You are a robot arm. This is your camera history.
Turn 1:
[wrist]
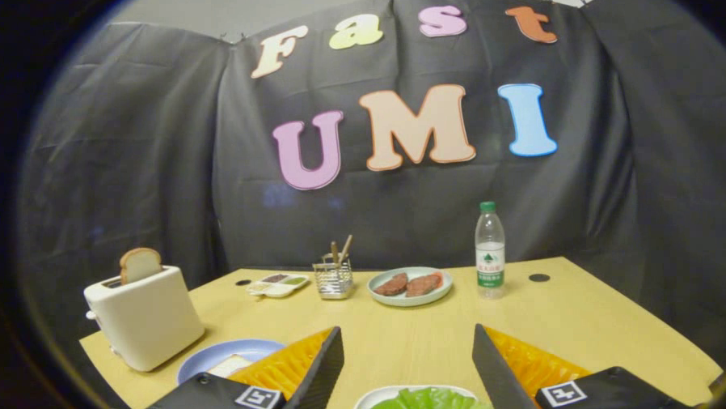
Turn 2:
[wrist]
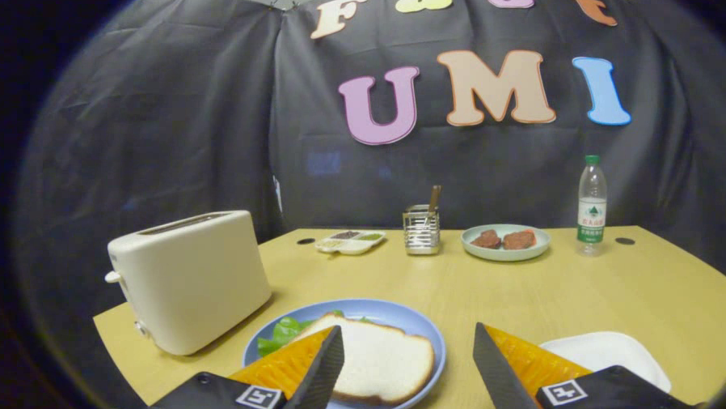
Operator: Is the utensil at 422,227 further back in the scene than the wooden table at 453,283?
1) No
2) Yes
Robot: 2
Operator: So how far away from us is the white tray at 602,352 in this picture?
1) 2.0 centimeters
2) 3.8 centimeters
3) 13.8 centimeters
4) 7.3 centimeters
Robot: 3
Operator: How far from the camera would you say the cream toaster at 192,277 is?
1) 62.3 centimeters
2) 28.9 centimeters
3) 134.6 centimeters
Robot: 2
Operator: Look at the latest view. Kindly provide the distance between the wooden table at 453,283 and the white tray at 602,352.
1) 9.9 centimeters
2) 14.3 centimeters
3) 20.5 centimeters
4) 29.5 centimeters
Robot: 4
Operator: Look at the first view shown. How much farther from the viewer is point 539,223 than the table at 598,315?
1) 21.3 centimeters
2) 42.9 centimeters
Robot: 2
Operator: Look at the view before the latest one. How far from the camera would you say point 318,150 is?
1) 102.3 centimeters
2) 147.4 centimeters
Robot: 1
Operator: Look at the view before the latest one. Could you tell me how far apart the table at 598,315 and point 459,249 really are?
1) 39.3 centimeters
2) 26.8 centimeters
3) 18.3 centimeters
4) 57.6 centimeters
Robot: 4
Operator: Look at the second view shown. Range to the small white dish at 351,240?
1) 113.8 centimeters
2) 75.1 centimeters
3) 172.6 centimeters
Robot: 2
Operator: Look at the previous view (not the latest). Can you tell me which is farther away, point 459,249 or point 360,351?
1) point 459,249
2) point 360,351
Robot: 1
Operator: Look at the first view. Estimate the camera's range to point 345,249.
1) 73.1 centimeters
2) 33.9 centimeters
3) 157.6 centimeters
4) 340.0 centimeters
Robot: 1
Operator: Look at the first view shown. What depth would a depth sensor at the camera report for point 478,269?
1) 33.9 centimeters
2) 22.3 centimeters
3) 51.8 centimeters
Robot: 3
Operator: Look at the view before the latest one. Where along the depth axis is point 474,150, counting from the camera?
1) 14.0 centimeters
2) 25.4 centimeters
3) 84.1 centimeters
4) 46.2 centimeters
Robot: 3
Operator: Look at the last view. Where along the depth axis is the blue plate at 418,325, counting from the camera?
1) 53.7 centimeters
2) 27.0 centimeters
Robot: 2
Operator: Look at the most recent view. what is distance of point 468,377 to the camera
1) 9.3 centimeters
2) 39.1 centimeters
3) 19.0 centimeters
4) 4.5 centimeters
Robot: 3
